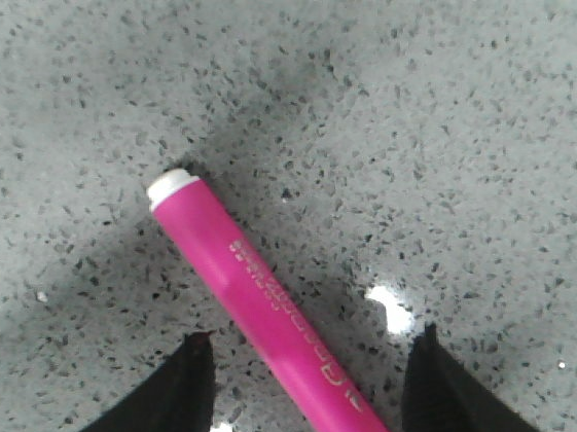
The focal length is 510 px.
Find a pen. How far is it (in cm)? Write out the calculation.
Position in the image: (191, 215)
Endpoints: (261, 356), (307, 322)
Size in the image = √((307 − 261)² + (356 − 322)²) = 57 px
True size ≈ 1.5 cm
Distance from the camera = focal length × true size ÷ size in the image = 510 × 1.5 ÷ 57 = 13.4 cm
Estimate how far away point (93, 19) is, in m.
0.14
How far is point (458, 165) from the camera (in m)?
0.15
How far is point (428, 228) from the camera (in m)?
0.15
